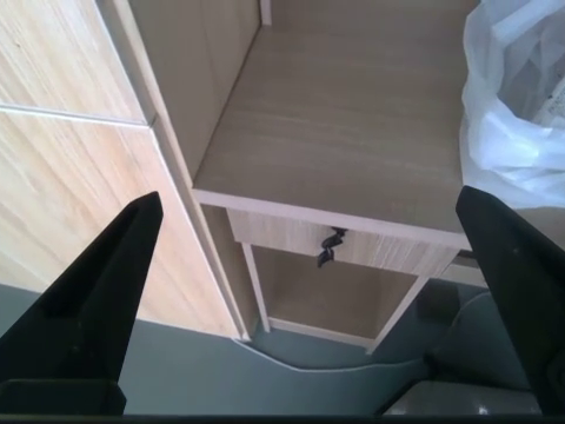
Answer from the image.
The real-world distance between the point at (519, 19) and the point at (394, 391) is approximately 33.7 inches.
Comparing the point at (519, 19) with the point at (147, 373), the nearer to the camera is the point at (519, 19).
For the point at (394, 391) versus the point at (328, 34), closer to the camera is the point at (328, 34).
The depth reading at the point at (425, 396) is 38.7 inches.
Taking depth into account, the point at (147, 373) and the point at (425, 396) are 29.1 inches apart.
